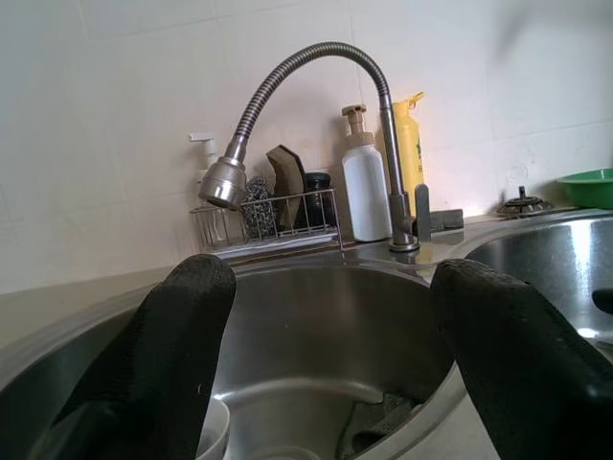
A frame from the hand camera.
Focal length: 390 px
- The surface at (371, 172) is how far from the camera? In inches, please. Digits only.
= 20.8
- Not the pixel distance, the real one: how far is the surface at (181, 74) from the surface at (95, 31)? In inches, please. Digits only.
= 5.3
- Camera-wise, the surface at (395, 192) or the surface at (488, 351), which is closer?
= surface at (488, 351)
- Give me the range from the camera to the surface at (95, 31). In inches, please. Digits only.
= 21.7
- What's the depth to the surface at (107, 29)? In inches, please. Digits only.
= 21.7
